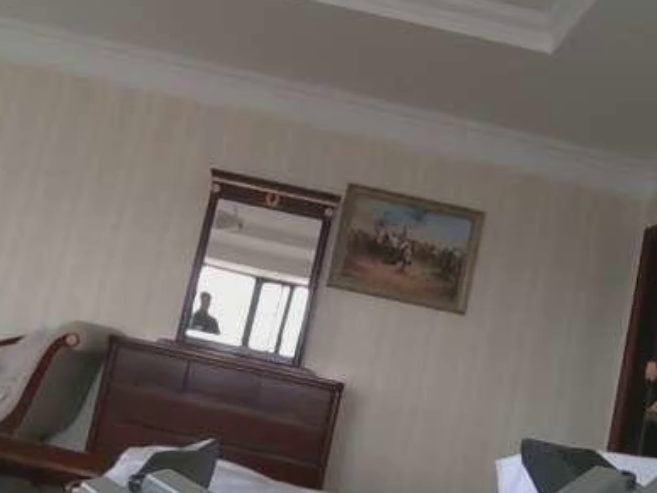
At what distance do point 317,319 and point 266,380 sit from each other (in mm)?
635

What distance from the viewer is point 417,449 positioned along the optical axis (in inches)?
143.25

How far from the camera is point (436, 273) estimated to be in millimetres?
3806

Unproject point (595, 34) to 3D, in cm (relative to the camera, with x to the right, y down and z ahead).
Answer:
(110.0, -86.9, 280.9)

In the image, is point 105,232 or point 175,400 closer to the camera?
point 175,400

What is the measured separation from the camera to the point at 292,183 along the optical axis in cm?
387.5

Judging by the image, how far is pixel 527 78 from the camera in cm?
329.1

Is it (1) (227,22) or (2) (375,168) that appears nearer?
(1) (227,22)

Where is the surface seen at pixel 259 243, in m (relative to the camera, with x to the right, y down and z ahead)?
(-0.384, -0.013, 3.765)

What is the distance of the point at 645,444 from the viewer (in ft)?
11.465

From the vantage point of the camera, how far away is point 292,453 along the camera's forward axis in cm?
315.4

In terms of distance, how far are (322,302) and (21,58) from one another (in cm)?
223.5

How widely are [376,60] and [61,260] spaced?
203.5 centimetres

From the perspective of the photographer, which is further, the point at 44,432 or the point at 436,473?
the point at 436,473

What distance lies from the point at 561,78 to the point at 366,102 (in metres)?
1.141

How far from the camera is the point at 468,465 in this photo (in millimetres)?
3632

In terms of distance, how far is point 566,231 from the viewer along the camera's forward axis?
3881 millimetres

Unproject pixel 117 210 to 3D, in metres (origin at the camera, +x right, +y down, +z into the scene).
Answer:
(-1.192, -0.196, 3.812)

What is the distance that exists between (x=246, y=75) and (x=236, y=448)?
6.907 feet

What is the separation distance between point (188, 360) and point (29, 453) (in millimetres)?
1511

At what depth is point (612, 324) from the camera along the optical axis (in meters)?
3.796
